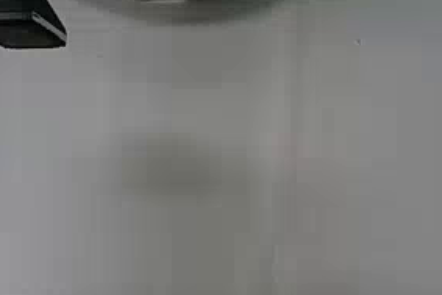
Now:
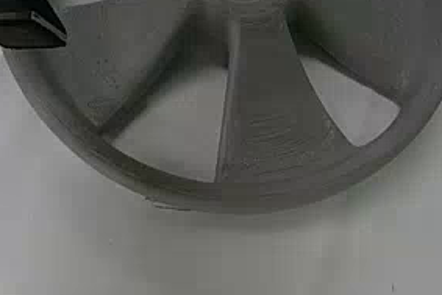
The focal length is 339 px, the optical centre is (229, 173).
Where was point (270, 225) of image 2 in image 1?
[240, 12]
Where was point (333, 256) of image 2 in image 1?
[301, 26]
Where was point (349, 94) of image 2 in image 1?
out of view
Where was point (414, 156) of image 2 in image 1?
out of view
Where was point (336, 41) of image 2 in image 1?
out of view
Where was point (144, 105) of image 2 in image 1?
out of view
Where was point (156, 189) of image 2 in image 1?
out of view
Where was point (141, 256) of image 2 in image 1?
[132, 62]
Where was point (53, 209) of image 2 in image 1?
hidden
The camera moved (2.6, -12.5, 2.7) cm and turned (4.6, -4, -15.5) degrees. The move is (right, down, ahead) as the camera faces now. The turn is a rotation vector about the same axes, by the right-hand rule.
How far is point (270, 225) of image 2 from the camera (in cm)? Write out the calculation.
Match in image 1: (240, 12)
Lens distortion: small
Corrected for the turn = (240, 12) rotated by (-4.6, 4, 15.5) degrees = (301, 54)
Shift in y = 54 - 225 = -171 px
Pixels from centre = 54 - 173 = -119 px
Depth = (focal length * move down - pixels from centre * move ahead) / shift = (339 * (-12.5) - (-119) * 2.7) / (-171) = (-4237.5 - (-321.3)) / (-171) = -3916.2 / (-171) = 22.9 cm
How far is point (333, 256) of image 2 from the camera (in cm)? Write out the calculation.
Match in image 1: (301, 26)
Lens distortion: small
Corrected for the turn = (301, 26) rotated by (-4.6, 4, 15.5) degrees = (357, 82)
Shift in y = 82 - 256 = -174 px
Pixels from centre = 82 - 173 = -91 px
Depth = (focal length * move down - pixels from centre * move ahead) / shift = (339 * (-12.5) - (-91) * 2.7) / (-174) = (-4237.5 - (-245.7)) / (-174) = -3991.8 / (-174) = 22.9 cm
